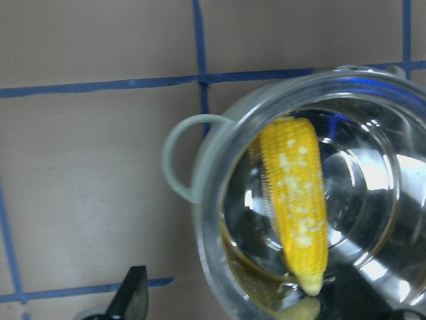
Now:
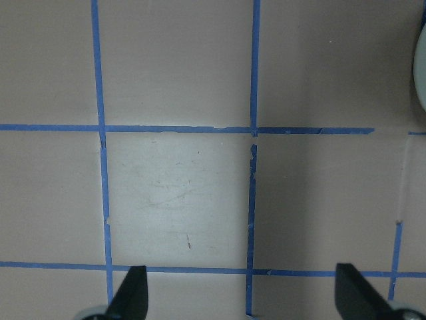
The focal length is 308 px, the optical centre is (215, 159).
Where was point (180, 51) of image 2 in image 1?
out of view
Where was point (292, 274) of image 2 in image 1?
out of view
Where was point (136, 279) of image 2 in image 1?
on the gripper
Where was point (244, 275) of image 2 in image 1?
out of view
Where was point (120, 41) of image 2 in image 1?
out of view
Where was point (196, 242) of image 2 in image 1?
out of view
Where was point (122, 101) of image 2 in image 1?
out of view
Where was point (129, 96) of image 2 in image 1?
out of view
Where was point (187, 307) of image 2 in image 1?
out of view
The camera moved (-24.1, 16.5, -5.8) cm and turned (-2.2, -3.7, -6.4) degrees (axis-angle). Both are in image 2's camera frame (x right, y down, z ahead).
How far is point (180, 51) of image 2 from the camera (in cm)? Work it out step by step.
In image 1: out of view, so can't triangulate
Depth ≈ 45.6 cm
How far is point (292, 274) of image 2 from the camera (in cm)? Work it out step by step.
In image 1: out of view, so can't triangulate
Depth ≈ 51.3 cm
